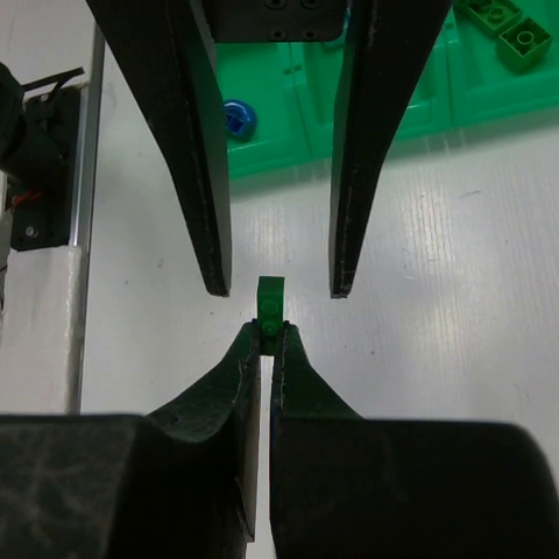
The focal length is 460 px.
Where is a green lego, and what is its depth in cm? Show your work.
Pixel: (525, 43)
Edge pixels: (509, 30), (539, 61)
Size in pixels = √((539 − 509)² + (61 − 30)²) = 43 px
True size ≈ 3.8 cm
Depth = focal length × true size / size in pixels = 460 × 3.8 / 43 = 40.7 cm
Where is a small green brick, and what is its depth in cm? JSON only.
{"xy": [494, 16], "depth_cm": 41.4}
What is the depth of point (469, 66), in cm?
42.1
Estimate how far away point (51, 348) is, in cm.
45.6
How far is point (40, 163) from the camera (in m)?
0.481
